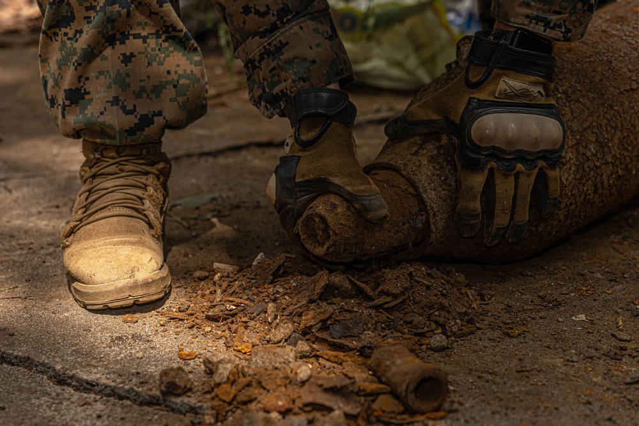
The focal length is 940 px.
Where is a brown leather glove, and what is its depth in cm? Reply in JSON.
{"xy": [498, 133], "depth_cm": 93.9}
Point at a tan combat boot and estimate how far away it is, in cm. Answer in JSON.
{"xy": [119, 227], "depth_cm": 102.4}
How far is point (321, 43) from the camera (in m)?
1.01
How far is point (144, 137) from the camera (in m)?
1.07
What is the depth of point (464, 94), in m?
0.97
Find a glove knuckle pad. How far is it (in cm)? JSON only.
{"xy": [509, 135], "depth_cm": 93.9}
